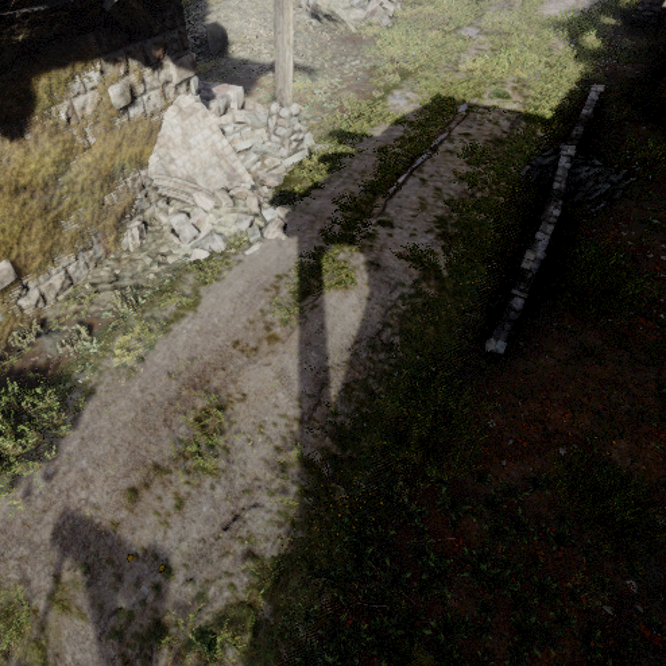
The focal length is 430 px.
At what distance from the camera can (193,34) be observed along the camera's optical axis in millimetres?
16080

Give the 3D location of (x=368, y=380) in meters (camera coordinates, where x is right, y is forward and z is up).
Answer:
(0.48, 6.39, -0.67)

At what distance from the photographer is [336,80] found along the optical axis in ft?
41.9

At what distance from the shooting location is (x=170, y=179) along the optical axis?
821 centimetres

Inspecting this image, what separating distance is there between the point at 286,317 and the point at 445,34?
45.5 feet

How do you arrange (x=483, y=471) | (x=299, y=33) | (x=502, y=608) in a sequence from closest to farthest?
(x=502, y=608), (x=483, y=471), (x=299, y=33)

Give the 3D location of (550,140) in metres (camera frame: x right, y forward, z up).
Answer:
(5.28, 10.76, 4.75)

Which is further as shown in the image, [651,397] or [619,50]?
[619,50]

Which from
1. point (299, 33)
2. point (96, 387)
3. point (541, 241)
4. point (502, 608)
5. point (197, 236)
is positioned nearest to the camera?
point (502, 608)

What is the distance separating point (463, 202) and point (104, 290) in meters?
7.26

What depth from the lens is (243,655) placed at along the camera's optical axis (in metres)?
4.48

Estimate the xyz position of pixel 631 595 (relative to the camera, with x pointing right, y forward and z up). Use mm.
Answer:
(3118, 5116, -2742)

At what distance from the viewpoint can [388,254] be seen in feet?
26.3

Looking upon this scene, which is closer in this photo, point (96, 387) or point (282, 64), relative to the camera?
point (96, 387)

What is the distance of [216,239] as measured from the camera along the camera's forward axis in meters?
7.98

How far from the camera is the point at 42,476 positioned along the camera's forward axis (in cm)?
533

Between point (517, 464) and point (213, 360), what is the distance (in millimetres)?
4389

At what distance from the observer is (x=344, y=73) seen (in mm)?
13232

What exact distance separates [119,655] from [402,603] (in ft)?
9.46

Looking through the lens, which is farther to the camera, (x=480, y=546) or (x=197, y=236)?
(x=197, y=236)

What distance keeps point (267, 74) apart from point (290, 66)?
5.32m

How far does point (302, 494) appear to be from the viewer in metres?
5.40

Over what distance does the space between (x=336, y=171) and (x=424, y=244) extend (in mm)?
2976
